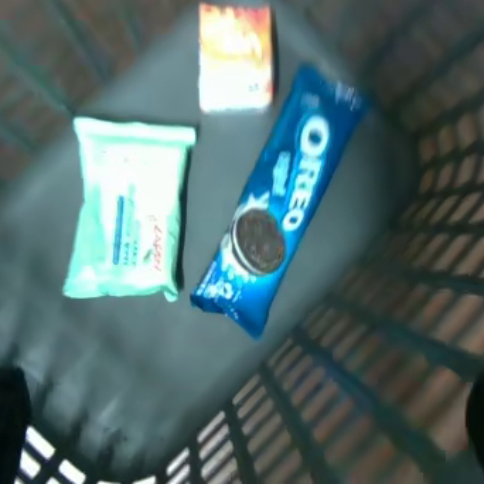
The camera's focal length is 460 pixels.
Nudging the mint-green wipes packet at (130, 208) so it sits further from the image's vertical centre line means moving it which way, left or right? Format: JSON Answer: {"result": "left"}
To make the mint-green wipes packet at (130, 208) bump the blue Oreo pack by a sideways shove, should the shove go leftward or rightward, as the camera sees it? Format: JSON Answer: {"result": "rightward"}
